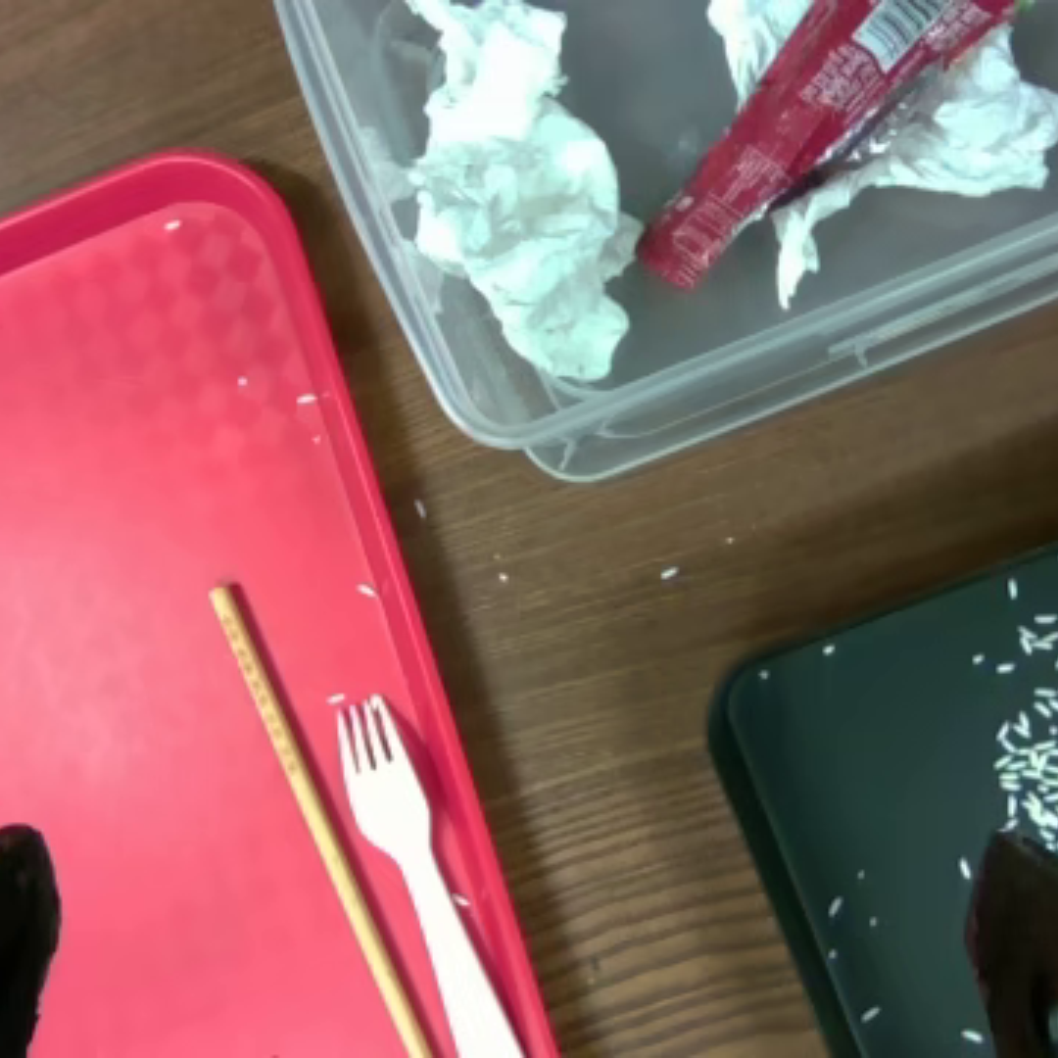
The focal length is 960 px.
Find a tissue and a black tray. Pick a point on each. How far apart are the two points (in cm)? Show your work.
Tissue: at (524, 230), depth: about 29.3 cm
Black tray: at (856, 750), depth: about 31.4 cm
Gap across the image: about 19.8 cm
Depth gap = 31.4 - 29.3 = 2.1 cm
Straight-line distance = sqrt(gap across the image^2 + depth gap^2) = sqrt(19.8^2 + 2.1^2) = 19.9 cm
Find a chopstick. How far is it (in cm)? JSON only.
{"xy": [263, 692], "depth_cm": 34.2}
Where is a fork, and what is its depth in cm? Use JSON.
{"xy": [380, 777], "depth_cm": 33.1}
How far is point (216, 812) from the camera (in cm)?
34.6
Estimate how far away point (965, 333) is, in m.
0.315
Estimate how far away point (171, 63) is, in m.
0.362
